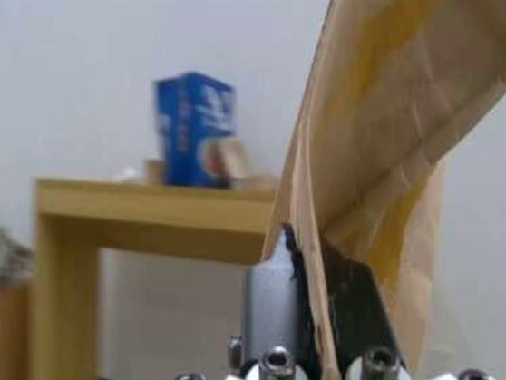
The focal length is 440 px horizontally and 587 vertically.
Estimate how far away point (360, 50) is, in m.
0.149
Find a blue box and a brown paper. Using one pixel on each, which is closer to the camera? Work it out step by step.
Blue box: at (195, 104), depth ≈ 163.4 cm
Brown paper: at (446, 16), depth ≈ 15.2 cm
Depths: 15.2 < 163.4
Answer: brown paper
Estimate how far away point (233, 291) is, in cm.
203.5
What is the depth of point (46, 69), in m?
2.336
